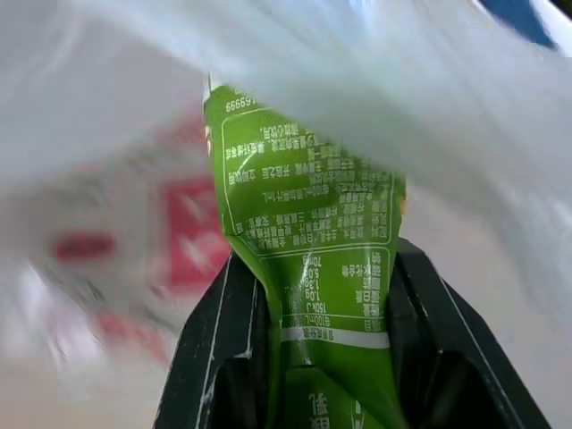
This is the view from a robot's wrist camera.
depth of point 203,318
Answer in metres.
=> 0.066 meters
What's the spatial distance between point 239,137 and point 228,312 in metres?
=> 0.037 meters
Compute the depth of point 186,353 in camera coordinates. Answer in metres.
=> 0.062 meters
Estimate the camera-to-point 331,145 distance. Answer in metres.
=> 0.073 meters
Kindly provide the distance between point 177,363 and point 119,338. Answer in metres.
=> 0.170 meters
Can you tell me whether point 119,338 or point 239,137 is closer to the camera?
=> point 239,137
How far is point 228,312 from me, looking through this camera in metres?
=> 0.066 meters
